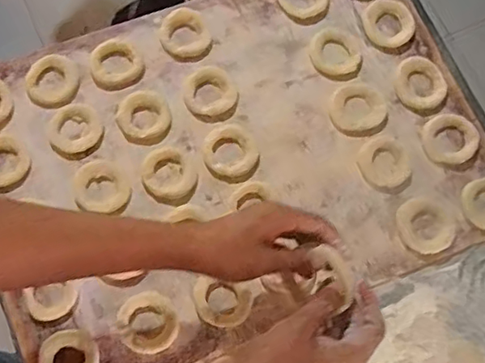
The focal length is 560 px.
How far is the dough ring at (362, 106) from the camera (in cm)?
70.6
